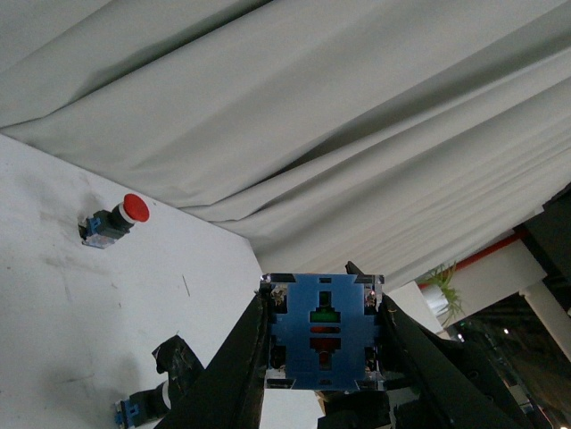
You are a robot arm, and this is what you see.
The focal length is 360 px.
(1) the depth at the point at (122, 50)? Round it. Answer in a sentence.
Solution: It's 33 cm away.
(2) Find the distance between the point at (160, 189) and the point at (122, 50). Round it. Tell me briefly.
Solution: 29 cm
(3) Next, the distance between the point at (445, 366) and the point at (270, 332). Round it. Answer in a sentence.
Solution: That's roughly 4 cm.
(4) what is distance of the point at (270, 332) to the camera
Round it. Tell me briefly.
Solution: 9 cm or so.
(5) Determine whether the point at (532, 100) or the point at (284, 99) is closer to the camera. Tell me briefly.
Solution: Should be the point at (284, 99).
